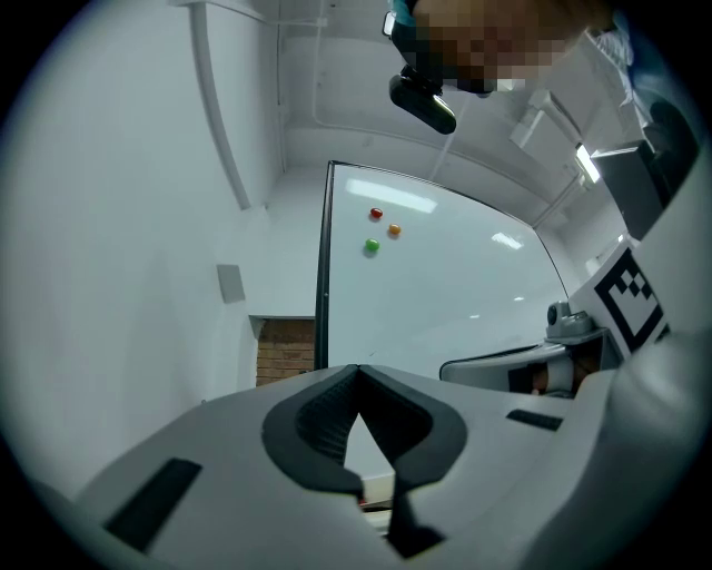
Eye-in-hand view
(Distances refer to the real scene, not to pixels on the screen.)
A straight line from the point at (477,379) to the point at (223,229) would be 46 inches long.
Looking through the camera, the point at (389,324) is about 10 inches away.
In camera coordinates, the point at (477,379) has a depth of 4 inches.
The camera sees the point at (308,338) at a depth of 40 inches.
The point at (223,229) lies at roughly 31 inches from the camera.
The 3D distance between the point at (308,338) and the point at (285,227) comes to 33 inches.
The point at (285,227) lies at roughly 47 inches from the camera.
